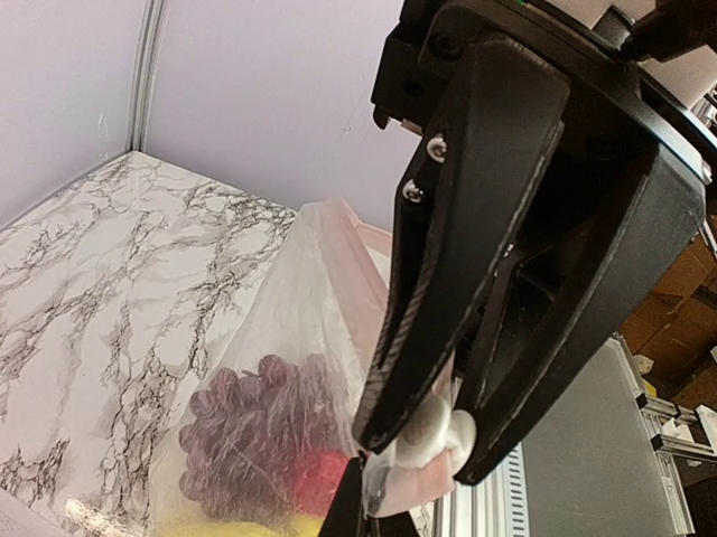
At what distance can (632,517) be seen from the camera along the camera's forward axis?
1.350 ft

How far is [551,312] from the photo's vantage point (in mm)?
67

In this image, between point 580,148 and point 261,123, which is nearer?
point 580,148

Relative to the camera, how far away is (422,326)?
62 mm

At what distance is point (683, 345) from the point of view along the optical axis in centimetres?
221.0

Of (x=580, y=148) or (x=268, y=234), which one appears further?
(x=268, y=234)

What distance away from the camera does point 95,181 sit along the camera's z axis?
56.3cm

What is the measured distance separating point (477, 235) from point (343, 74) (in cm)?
64.4

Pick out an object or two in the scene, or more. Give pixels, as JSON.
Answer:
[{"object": "zip-top bag", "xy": [269, 324]}, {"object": "zipper", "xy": [361, 291]}, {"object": "food", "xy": [242, 431]}]

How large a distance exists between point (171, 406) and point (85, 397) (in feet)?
0.320

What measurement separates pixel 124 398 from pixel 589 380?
77.0cm

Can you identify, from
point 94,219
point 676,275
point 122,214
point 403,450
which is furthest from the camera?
point 676,275

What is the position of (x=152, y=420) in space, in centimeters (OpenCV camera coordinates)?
(-21.6, 14.7, 32.5)

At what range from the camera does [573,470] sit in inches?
18.06

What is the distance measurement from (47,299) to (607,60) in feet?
1.808

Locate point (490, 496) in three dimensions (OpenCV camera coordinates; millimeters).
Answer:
(152, 269, 392)

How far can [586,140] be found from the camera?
6.9 centimetres

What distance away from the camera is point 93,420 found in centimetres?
29.4
